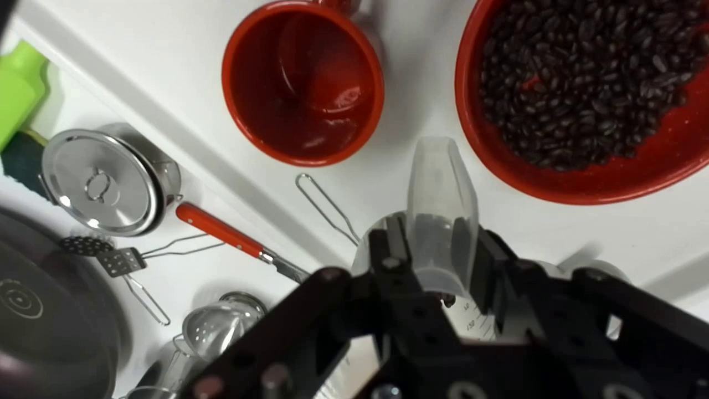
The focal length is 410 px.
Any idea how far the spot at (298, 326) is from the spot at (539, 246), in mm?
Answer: 301 millimetres
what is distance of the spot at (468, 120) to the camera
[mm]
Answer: 239 millimetres
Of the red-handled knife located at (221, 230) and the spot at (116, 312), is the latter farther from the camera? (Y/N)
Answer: Y
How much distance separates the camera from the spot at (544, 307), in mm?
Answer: 98 millimetres
